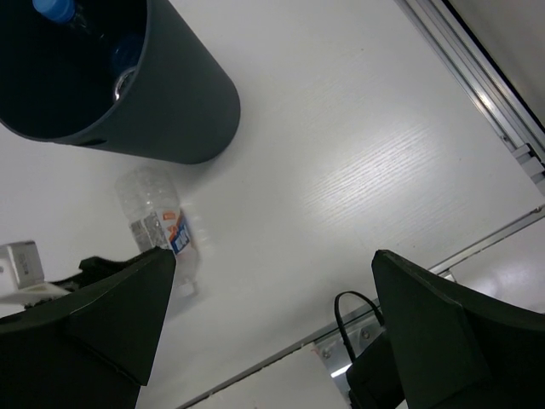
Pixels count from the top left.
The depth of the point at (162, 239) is 45.9 cm.
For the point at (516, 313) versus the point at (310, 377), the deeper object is the point at (310, 377).
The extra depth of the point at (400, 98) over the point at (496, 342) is 37.5 cm.
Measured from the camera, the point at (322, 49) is 47.0 cm away.
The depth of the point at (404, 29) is 44.3 cm.
